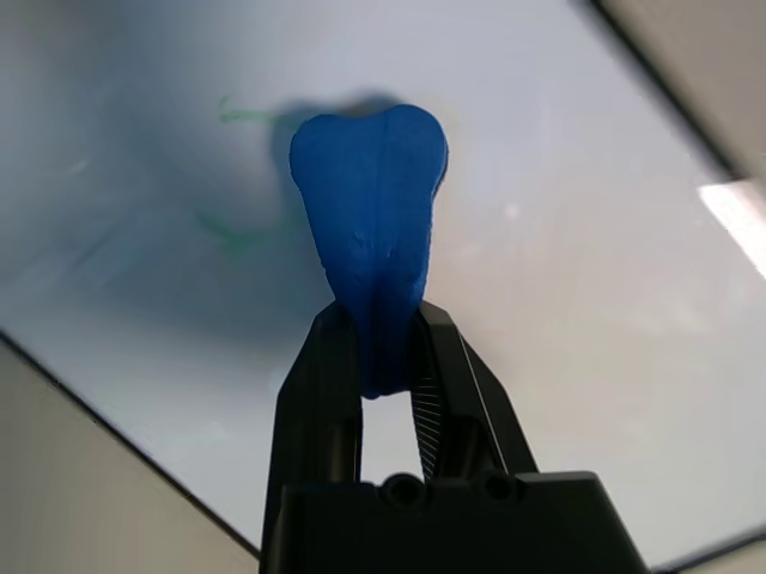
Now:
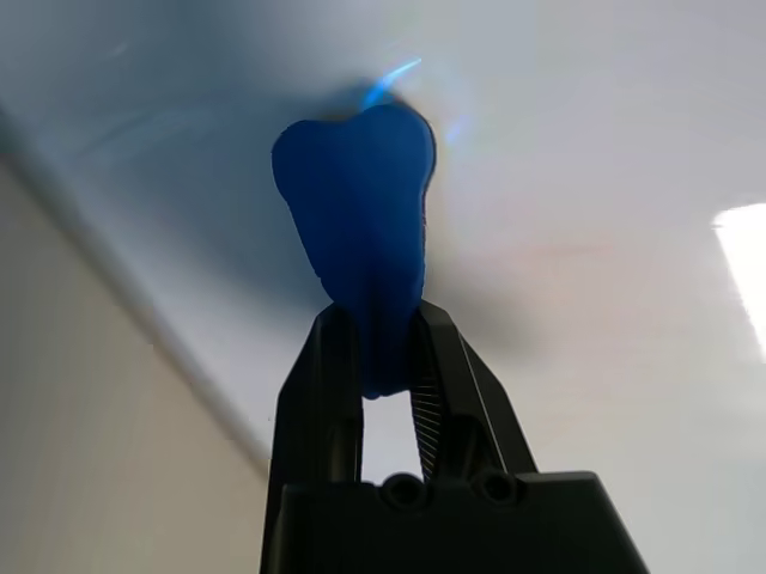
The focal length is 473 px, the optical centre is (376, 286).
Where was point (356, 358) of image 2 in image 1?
on the gripper
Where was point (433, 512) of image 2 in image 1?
on the gripper
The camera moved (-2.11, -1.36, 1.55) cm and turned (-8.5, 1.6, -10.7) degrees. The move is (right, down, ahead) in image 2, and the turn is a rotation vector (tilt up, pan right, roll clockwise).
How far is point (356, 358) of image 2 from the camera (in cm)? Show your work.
Match in image 1: it moves with the camera, so can't triangulate
Estimated depth ≈ 10.1 cm
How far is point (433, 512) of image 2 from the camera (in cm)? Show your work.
Match in image 1: it moves with the camera, so can't triangulate
Estimated depth ≈ 6.4 cm
